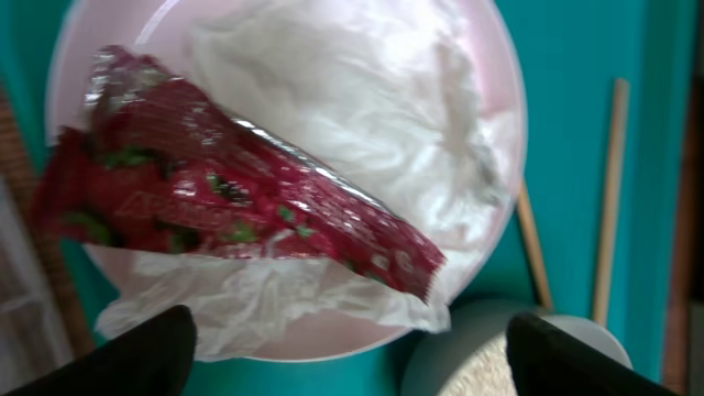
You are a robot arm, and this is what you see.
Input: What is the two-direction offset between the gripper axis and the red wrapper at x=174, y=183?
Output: In the gripper's own frame, pointing the fingers straight at the red wrapper at x=174, y=183 calls for a shift of 5.5 centimetres to the left and 2.8 centimetres up.
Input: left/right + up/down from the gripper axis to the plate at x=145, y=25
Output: To center the plate at x=145, y=25 on the tool axis, the gripper moves 7.5 centimetres to the left and 7.2 centimetres up.
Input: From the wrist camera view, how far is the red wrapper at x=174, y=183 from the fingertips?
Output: Distance from the claw tips to the red wrapper at x=174, y=183 is estimated at 6.8 centimetres.
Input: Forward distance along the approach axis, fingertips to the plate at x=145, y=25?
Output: The approach depth from the fingertips to the plate at x=145, y=25 is about 7.4 centimetres.
